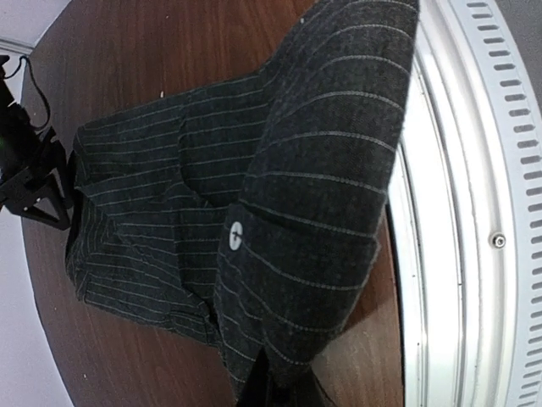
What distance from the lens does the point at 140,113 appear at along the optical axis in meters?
0.256

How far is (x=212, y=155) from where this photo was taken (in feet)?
0.710

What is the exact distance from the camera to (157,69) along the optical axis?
25.8 cm

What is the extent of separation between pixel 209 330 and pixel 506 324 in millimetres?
243

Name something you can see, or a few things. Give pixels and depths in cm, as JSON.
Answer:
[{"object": "metal rail", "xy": [440, 254], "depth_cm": 17.1}]

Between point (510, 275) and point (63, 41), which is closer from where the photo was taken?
point (510, 275)

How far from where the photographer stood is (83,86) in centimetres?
32.0

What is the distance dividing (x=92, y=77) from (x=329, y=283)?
1.370 ft

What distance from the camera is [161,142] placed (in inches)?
9.55

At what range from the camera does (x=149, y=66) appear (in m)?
0.263

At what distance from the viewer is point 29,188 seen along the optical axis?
21.1 cm

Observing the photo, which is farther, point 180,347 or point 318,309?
point 180,347

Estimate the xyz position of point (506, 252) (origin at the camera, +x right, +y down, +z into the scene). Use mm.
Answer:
(157, 27, 151)

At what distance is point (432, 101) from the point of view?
165mm

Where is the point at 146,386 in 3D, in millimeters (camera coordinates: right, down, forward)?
(-177, 234, 308)

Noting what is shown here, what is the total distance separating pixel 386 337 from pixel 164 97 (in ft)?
0.960

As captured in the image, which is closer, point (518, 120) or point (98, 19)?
point (518, 120)

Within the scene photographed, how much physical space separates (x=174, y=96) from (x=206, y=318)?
0.664 feet
